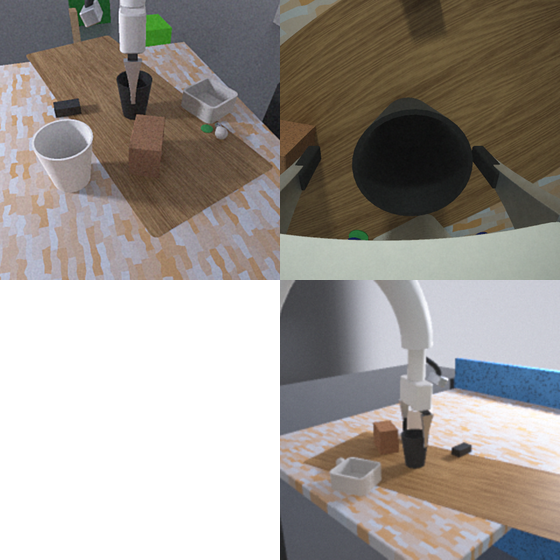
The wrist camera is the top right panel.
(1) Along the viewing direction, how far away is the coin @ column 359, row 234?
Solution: The depth is 25.5 cm.
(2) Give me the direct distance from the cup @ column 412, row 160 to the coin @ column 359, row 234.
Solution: My estimate is 13.4 cm.
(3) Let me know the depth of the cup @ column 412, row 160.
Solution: It's 19.6 cm away.
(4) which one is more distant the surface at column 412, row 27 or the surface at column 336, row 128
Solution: The surface at column 336, row 128 sits farther back.
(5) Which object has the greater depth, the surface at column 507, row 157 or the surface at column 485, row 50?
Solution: I'd go with the surface at column 507, row 157.
